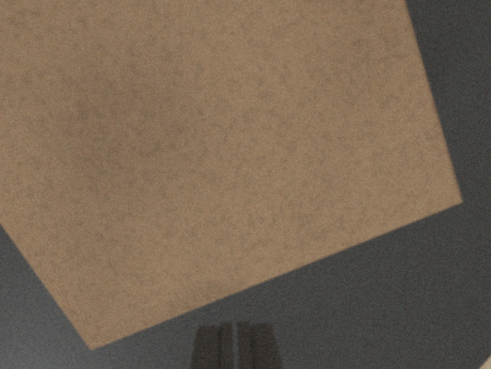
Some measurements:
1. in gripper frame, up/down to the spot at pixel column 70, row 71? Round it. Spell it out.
Up two inches.
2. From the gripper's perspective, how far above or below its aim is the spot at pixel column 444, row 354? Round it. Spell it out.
Down three inches.
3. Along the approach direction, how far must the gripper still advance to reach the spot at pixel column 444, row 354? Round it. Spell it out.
Three inches.
